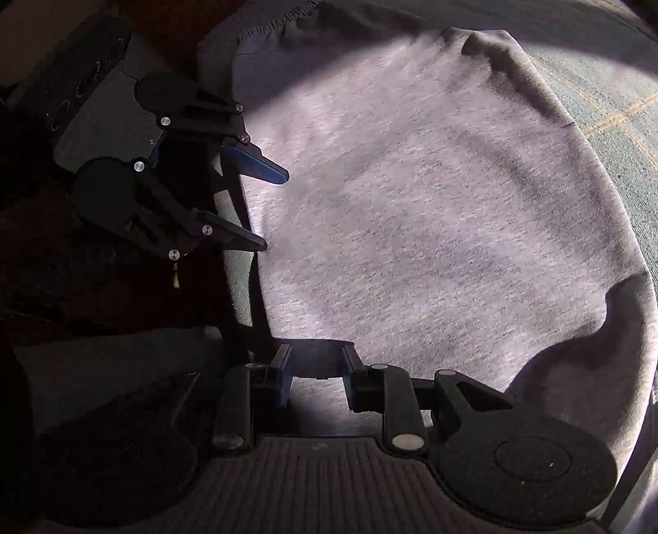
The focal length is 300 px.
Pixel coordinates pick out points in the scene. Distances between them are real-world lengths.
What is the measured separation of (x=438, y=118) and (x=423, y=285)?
0.121 meters

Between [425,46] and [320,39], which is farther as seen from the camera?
[320,39]

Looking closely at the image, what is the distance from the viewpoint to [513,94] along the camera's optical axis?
0.147 metres

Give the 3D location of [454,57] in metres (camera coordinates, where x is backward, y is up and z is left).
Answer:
(-0.182, 0.186, -0.111)

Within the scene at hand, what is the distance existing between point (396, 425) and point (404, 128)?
0.193m

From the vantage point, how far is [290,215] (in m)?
0.208

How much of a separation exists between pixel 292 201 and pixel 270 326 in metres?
0.089

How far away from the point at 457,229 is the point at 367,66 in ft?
0.609

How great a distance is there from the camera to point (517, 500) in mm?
33

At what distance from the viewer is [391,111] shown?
0.653 ft

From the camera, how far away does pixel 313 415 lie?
16.3 centimetres

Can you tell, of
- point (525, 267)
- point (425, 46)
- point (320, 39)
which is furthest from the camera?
point (320, 39)

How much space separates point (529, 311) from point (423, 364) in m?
0.060

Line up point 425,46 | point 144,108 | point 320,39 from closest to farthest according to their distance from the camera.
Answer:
point 144,108 → point 425,46 → point 320,39

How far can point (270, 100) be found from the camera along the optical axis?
26.6 cm

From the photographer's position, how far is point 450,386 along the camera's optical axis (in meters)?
0.081

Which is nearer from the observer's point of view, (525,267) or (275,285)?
(525,267)

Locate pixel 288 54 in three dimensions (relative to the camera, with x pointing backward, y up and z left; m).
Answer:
(-0.292, 0.275, 0.036)

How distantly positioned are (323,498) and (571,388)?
0.128 meters

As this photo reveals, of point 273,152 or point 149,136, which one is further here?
point 273,152

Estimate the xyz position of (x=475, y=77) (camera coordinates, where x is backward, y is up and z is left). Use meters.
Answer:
(-0.170, 0.156, -0.118)

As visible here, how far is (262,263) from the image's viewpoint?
0.207m

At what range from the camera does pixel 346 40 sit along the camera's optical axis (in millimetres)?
253
